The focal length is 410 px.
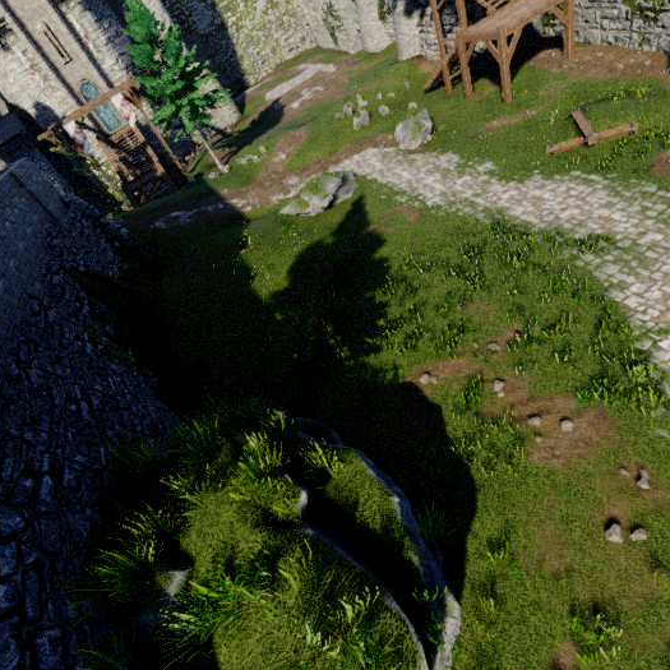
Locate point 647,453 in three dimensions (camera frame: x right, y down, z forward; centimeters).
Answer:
(619, 236, 782)

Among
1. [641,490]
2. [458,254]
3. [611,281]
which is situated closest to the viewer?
[641,490]

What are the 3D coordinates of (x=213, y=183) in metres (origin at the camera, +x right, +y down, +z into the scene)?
(-8.39, -10.48, 29.22)

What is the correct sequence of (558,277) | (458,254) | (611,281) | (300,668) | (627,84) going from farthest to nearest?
(627,84), (458,254), (558,277), (611,281), (300,668)

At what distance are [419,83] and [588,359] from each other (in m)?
26.0

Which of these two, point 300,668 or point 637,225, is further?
point 637,225

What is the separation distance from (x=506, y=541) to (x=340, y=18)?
2032 inches

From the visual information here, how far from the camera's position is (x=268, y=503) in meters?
6.18

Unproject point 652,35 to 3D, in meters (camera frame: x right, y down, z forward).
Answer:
(13.57, -12.73, 17.83)

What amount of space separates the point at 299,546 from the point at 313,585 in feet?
1.89

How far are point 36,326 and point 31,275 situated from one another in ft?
8.18

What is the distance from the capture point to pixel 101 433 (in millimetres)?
9048

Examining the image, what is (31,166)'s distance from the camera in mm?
17549

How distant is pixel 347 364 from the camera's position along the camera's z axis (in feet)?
42.6

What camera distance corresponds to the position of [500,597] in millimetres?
7140

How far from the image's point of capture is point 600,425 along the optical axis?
337 inches

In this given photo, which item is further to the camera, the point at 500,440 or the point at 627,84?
the point at 627,84

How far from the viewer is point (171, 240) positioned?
22851mm

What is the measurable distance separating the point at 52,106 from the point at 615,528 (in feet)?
153

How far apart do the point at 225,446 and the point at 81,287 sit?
9621 mm

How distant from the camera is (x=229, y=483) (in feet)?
22.1

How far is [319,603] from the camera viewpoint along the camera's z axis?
4.91m

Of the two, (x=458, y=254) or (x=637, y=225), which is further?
(x=458, y=254)
